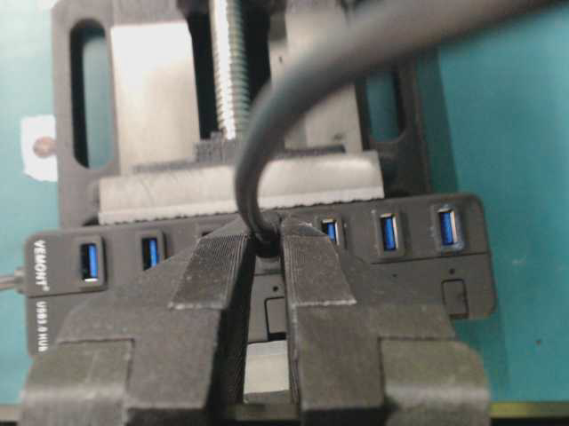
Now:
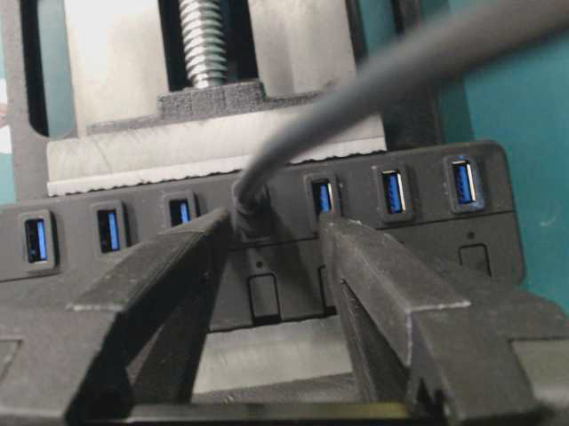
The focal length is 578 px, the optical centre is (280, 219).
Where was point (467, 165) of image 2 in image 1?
[450, 213]
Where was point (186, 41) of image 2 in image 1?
[218, 97]
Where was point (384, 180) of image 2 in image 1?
[381, 222]
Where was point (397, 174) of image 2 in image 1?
[393, 218]
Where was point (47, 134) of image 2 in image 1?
[88, 166]
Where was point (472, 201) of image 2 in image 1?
[454, 243]
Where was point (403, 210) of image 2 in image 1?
[396, 248]
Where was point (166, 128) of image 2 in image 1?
[201, 171]
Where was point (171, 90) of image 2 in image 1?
[203, 138]
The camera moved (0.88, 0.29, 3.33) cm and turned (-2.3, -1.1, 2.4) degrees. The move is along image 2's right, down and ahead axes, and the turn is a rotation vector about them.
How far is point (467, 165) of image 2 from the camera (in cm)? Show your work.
Same point in image 1: (450, 213)
Lens distortion: small
Corrected for the turn = (450, 213) rotated by (2.3, 1.1, -2.4) degrees = (461, 182)
Disparity in y = 182 - 165 = 17 px
Pixels from centre = 182 - 219 = -37 px
Depth = (focal length * move down - pixels from centre * move ahead) / disparity = (578 * 0.29 - (-37) * 3.33) / 17 = (167.62 - (-123.21)) / 17 = 290.83 / 17 = 17.1 cm
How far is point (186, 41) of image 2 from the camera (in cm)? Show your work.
Same point in image 1: (218, 97)
Lens distortion: small
Corrected for the turn = (218, 97) rotated by (2.3, 1.1, -2.4) degrees = (223, 75)
Disparity in x = 223 - 186 = 37 px
Pixels from centre = 223 - 280 = -57 px
Depth = (focal length * move right - pixels from centre * move ahead) / disparity = (578 * 0.88 - (-57) * 3.33) / 37 = (508.64 - (-189.81)) / 37 = 698.45 / 37 = 18.9 cm
